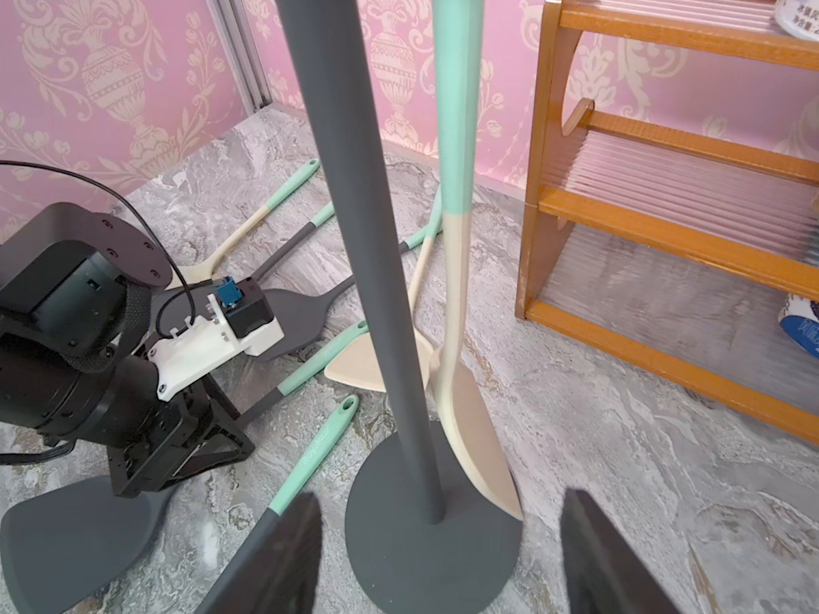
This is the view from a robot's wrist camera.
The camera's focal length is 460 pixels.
Q: What's the straight-line gap from fingertip to the spatula at (450, 210)?
A: About 9.0cm.
